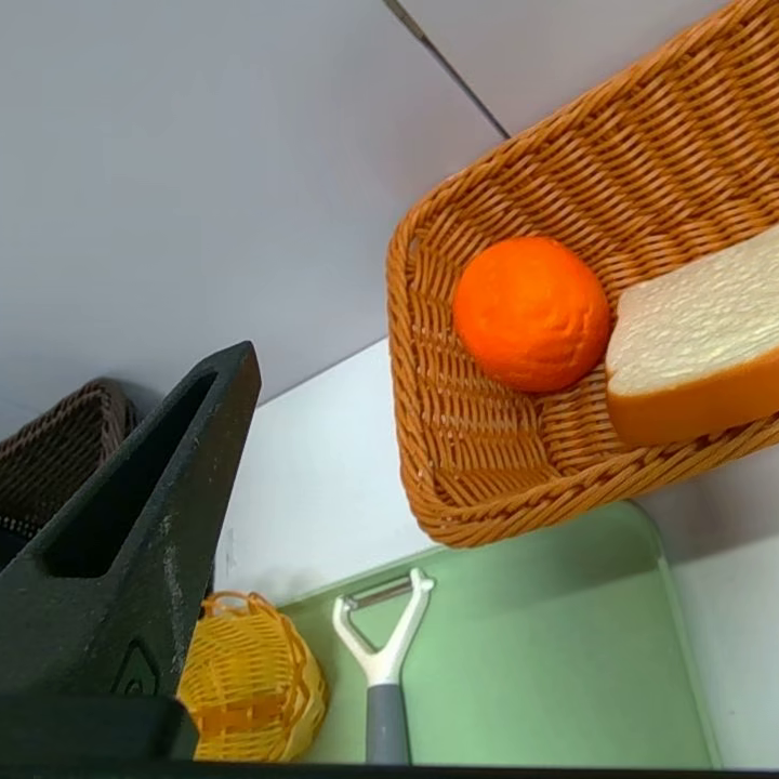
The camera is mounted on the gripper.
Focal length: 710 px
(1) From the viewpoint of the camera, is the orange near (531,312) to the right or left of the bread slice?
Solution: Left
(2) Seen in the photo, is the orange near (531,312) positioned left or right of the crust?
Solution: Left
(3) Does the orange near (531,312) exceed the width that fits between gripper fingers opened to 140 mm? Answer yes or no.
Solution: No
